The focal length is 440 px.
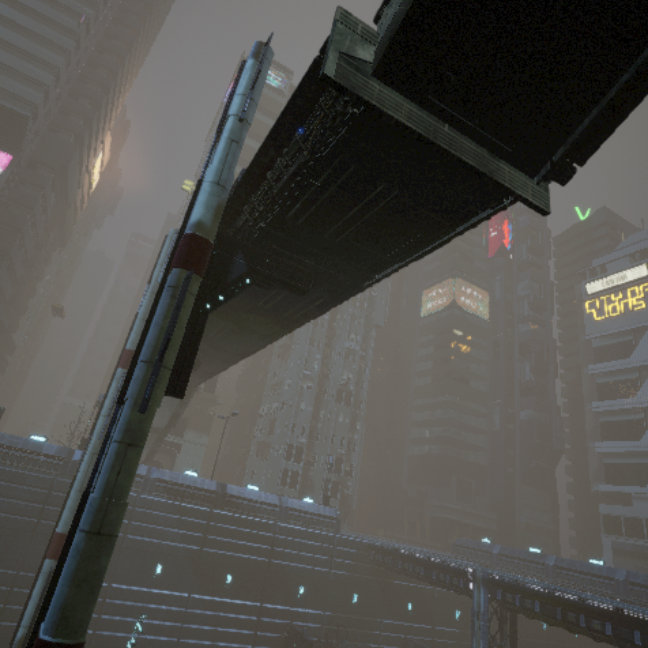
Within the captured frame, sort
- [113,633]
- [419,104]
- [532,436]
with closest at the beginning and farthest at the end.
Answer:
[419,104] < [113,633] < [532,436]

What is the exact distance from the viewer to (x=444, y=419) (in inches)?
2829

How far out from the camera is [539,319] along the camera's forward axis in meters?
80.1

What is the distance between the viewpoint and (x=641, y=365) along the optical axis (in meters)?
66.5

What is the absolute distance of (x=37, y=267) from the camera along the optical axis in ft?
204

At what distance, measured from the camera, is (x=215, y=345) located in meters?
22.7

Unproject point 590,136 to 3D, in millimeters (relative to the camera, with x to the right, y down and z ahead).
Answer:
(5370, -3823, 9170)

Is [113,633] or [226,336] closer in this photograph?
[226,336]

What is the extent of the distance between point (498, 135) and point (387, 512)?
7183 centimetres

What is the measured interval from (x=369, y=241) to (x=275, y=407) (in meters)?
52.7

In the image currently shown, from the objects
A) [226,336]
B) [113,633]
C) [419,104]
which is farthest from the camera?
[113,633]

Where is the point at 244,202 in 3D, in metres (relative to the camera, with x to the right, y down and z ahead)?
(-2.37, -3.58, 12.51)

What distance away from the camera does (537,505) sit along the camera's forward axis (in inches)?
2812

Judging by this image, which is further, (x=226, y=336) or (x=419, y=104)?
(x=226, y=336)

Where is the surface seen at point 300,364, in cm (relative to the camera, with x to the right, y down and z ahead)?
(-346, 540, 5946)

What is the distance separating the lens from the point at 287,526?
126ft

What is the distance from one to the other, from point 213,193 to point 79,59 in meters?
57.8

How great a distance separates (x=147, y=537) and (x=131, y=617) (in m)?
5.19

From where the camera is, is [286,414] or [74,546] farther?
[286,414]

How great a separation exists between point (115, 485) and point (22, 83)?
54.4m

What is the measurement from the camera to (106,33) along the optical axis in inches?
2288

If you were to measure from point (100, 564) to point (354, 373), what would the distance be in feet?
183

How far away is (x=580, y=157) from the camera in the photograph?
948 cm
